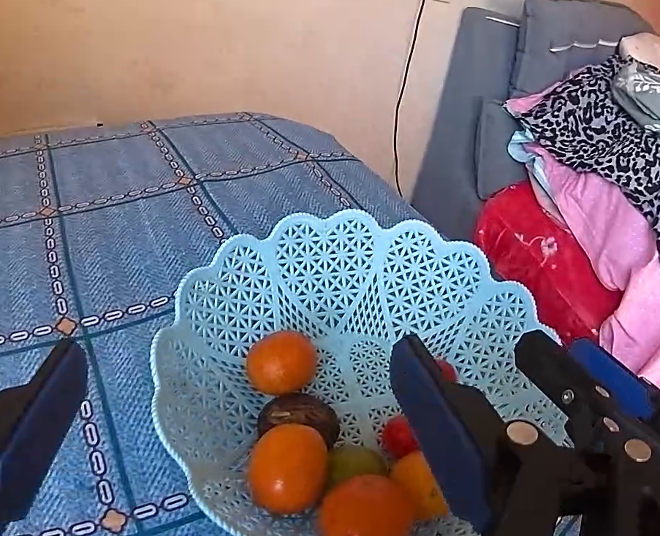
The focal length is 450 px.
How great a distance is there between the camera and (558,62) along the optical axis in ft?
4.25

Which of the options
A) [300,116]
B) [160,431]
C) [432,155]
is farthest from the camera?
[432,155]

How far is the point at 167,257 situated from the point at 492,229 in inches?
50.55

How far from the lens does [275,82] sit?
1.15 meters

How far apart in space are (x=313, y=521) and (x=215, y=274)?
142 mm

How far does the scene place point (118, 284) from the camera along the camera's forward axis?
278 millimetres

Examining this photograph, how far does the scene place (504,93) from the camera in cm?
141.7

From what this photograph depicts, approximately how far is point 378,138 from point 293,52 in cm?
46.9

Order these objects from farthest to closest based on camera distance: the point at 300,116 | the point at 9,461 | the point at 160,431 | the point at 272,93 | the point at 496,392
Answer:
the point at 300,116 → the point at 272,93 → the point at 496,392 → the point at 160,431 → the point at 9,461

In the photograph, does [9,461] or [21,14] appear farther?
[21,14]

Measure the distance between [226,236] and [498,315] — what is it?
205 millimetres

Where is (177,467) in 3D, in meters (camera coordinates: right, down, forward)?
(-0.072, 0.104, 0.204)

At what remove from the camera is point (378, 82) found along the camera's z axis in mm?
1323

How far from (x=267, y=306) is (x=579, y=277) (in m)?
1.23

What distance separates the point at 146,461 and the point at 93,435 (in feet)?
0.10

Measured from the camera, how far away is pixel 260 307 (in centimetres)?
26.9

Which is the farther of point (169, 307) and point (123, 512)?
point (169, 307)

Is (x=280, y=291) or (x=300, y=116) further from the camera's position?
(x=300, y=116)

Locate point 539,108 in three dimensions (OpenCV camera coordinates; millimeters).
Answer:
(711, -491, 1301)

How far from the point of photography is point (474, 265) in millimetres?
283

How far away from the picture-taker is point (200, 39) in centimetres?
95.6

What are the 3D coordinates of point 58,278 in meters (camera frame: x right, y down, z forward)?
(-0.183, 0.011, 0.266)

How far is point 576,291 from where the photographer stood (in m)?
1.20
